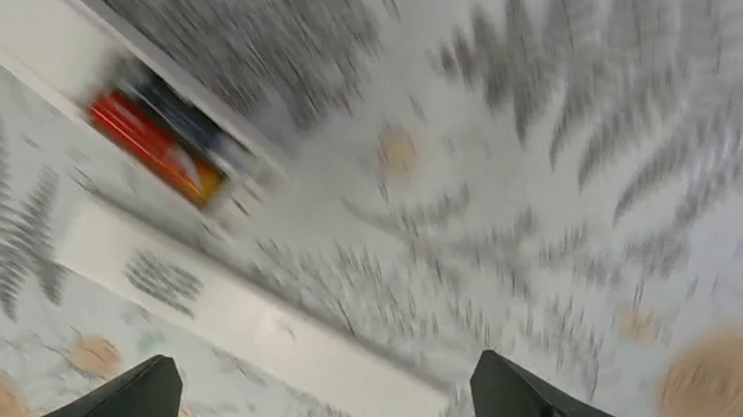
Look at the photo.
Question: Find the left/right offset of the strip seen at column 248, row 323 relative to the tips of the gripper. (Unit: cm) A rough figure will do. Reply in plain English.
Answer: The lateral move that lines the hand up with the strip seen at column 248, row 323 is 3cm to the left.

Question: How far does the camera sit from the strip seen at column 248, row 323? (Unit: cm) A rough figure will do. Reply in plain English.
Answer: From where the picture was taken, the strip seen at column 248, row 323 is about 22cm away.

